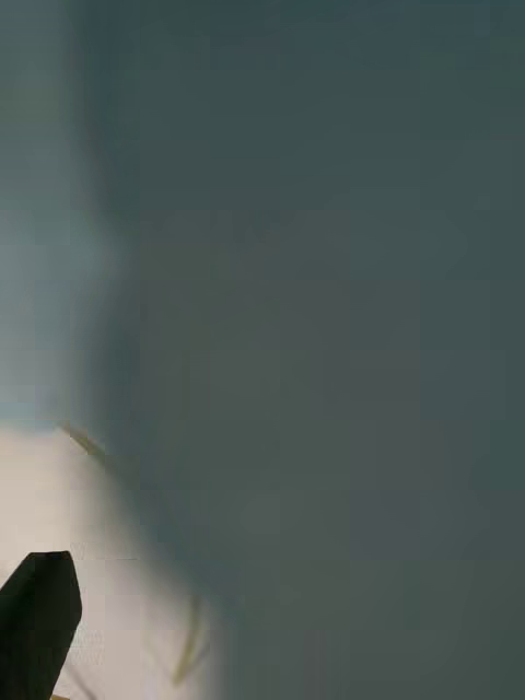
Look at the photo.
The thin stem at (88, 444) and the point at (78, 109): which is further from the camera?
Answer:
thin stem at (88, 444)
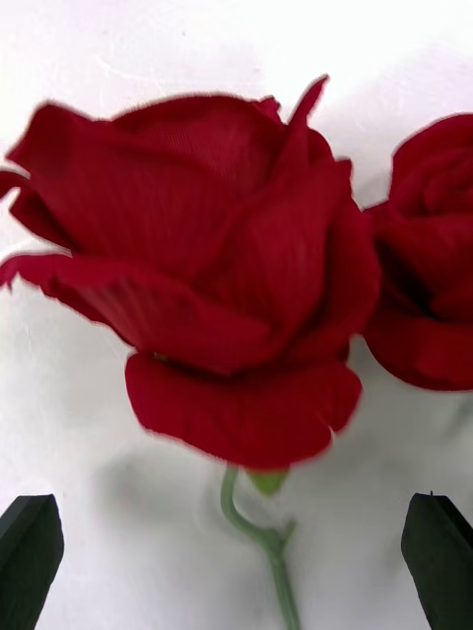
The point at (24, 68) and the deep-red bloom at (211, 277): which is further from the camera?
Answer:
point at (24, 68)
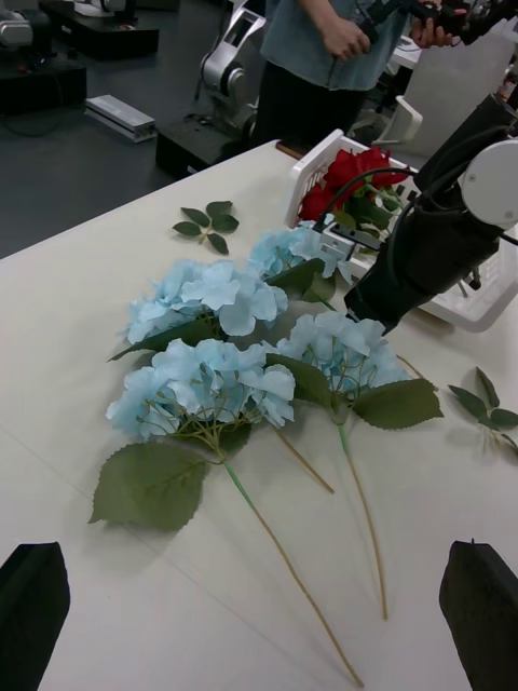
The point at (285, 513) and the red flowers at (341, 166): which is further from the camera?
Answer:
red flowers at (341, 166)
